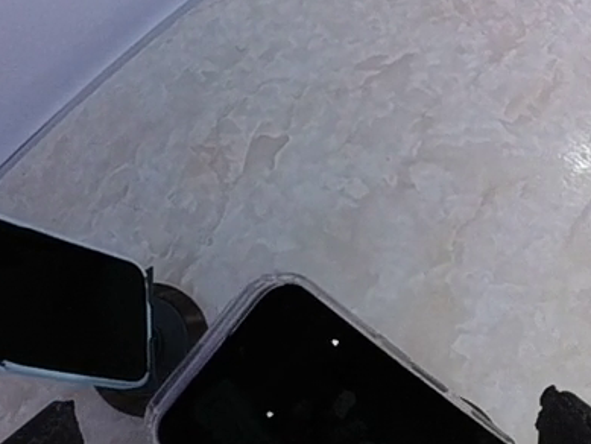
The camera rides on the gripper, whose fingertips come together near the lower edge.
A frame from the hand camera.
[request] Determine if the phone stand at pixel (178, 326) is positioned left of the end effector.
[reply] yes
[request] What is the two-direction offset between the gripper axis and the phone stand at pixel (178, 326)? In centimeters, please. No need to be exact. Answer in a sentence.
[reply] The sideways and vertical offset from the gripper's axis to the phone stand at pixel (178, 326) is 8 cm left and 15 cm down.
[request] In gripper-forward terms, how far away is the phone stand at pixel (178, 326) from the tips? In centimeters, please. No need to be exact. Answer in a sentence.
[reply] Depth-wise, along the approach, the phone stand at pixel (178, 326) lies in front of the fingers by 19 cm.
